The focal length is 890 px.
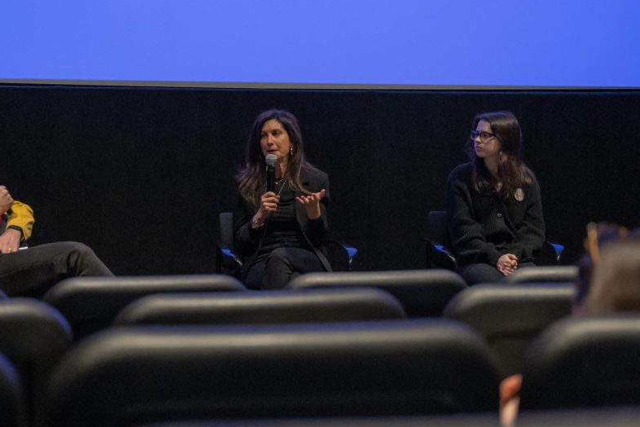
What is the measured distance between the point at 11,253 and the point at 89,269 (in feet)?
1.17

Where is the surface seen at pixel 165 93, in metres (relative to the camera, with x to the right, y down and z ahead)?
(-0.88, -0.69, 5.09)

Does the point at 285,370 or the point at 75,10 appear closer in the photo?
the point at 285,370

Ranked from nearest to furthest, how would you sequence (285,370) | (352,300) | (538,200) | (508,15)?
(285,370)
(352,300)
(538,200)
(508,15)

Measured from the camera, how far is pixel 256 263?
4.32 metres

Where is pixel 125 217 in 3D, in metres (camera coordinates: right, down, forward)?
(-1.11, 0.02, 5.16)

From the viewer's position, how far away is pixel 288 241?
4389 millimetres

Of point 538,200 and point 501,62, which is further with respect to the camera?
point 501,62

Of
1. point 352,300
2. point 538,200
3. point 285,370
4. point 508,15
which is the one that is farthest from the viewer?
point 508,15

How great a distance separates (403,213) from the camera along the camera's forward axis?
5.40 m

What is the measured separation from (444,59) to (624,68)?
117 cm

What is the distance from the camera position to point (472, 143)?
447cm

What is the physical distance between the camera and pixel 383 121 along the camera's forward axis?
5307mm

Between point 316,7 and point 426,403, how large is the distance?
4.46 metres

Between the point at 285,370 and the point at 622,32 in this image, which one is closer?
the point at 285,370

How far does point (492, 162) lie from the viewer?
4.45m

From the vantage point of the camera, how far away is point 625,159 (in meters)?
5.57

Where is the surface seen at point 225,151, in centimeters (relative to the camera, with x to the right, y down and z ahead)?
(-55, -36, 521)

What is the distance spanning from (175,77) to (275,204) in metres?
1.38

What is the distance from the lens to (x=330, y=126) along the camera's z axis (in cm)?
528

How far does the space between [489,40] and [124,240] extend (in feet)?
8.09

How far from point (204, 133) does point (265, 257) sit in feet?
3.88

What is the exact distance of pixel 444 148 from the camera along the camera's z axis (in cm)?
541
